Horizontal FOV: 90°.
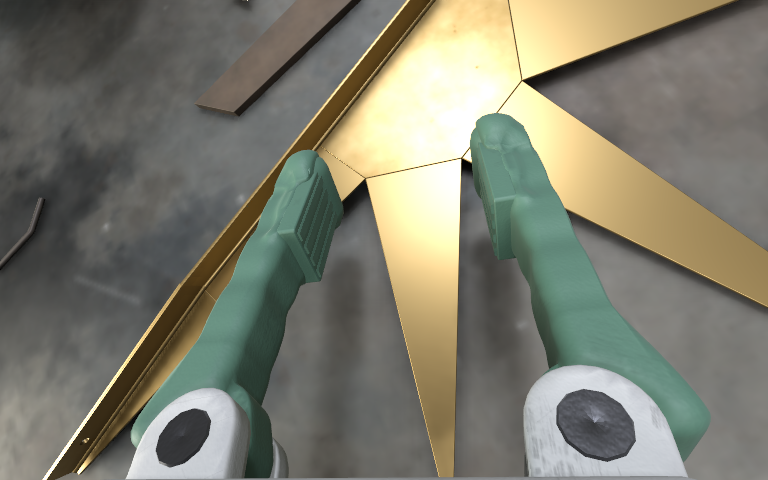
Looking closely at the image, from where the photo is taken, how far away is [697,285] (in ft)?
0.474

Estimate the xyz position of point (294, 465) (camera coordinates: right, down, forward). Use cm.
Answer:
(-3.8, 9.6, 16.4)

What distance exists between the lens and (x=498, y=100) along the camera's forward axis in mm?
170

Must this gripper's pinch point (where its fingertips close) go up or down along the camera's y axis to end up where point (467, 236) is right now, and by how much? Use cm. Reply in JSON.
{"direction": "down", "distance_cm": 2.1}

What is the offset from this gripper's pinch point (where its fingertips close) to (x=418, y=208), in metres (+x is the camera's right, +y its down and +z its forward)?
(0.009, 0.009, 0.033)

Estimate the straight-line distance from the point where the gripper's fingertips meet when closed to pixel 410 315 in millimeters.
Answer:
58

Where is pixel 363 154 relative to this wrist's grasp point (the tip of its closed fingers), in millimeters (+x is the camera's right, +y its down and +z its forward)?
(-16, -16, 44)

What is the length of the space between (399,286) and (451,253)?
0.025 metres

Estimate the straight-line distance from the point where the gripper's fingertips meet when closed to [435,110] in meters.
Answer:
0.057

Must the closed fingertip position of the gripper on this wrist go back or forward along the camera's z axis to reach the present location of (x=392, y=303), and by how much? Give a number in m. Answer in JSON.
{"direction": "forward", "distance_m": 0.036}

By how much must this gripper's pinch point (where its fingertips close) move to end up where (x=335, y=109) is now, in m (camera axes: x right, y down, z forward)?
(-0.028, -0.037, 0.043)

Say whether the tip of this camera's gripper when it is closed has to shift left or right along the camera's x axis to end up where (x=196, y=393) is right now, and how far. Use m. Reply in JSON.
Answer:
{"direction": "left", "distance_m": 0.041}

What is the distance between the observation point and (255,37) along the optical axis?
221 mm

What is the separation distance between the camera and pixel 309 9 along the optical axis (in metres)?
0.210

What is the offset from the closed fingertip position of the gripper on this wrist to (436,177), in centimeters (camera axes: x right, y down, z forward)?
(1.7, -0.4, 3.4)

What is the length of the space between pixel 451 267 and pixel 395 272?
0.076 ft

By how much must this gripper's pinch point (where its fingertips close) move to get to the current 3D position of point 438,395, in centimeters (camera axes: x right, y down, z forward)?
(1.5, 8.2, 1.3)

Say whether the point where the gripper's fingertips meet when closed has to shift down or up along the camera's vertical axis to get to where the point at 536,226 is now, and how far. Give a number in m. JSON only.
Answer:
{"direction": "down", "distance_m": 0.020}

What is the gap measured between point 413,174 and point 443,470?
11.7cm

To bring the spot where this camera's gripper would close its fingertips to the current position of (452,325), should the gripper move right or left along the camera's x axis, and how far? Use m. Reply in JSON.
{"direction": "right", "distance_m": 0.021}
